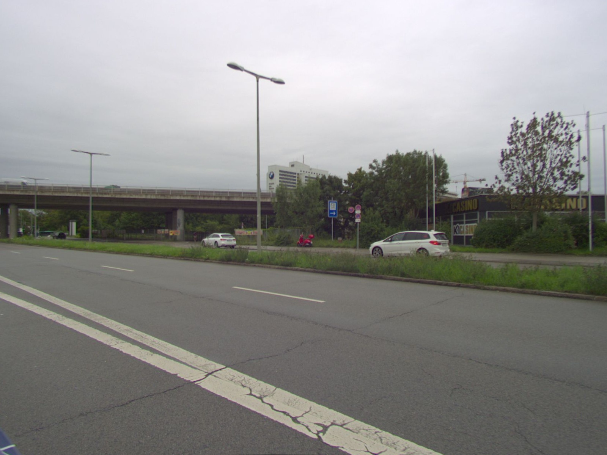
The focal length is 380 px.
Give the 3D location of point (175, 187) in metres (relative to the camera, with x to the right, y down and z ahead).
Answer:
(-20.56, -6.21, 59.19)

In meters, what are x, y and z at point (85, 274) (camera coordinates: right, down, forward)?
(-7.53, 1.58, 12.58)

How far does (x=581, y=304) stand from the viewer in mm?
7682

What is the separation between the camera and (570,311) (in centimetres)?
707

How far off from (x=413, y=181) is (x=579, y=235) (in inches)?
536

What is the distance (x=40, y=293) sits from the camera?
8.60 metres

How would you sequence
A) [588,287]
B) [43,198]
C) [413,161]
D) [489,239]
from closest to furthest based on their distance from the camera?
1. [588,287]
2. [489,239]
3. [413,161]
4. [43,198]

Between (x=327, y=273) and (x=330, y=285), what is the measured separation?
223 centimetres

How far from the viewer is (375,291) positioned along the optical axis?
9203mm

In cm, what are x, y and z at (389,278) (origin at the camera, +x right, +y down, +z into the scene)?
(238, 140, 1077)

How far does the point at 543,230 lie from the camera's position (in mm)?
26285

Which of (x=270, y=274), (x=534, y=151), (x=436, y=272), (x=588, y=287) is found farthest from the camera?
(x=534, y=151)

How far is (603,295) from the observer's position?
7825 mm

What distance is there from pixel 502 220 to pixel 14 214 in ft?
228

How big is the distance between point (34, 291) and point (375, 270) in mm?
9017

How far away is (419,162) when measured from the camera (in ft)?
115

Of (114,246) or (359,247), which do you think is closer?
(114,246)

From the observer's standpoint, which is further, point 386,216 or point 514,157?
point 386,216

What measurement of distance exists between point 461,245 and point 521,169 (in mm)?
8660

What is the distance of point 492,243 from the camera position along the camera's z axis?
26.2 metres

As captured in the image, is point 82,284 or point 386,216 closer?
point 82,284

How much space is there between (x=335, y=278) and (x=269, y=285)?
95.5 inches

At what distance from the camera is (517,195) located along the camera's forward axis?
25130mm
